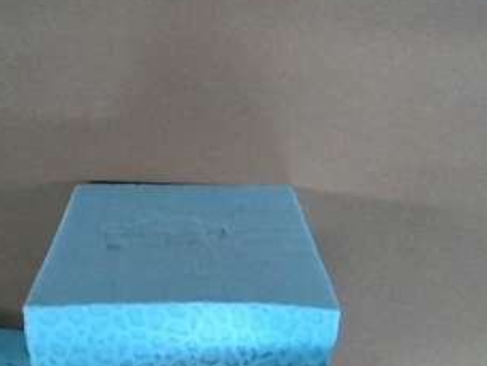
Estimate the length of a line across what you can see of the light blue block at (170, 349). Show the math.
Physical span ~ 5.8 cm
Edge pixels: (29, 348), (330, 351)
Apparent span = sqrt((330 - 29)**2 + (351 - 348)**2) = 301 px
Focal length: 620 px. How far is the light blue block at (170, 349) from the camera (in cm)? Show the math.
Depth = focal length * physical span / apparent span = 620 * 5.8 / 301 = 11.9 cm
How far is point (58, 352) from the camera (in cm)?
11.5
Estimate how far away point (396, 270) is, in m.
0.180
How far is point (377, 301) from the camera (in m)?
0.184
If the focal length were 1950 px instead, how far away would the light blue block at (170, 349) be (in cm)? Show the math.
Depth = focal length * physical span / apparent span = 1950 * 5.8 / 301 = 37.6 cm
